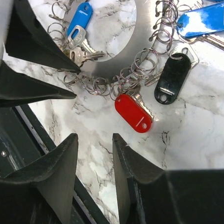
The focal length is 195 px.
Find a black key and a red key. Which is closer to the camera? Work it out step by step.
Black key: at (172, 78), depth: about 17.7 cm
Red key: at (133, 113), depth: about 20.1 cm
Depths: 17.7 < 20.1
Closer: black key
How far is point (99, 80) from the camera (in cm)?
22.8
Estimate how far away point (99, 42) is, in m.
0.229
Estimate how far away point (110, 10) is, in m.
0.218
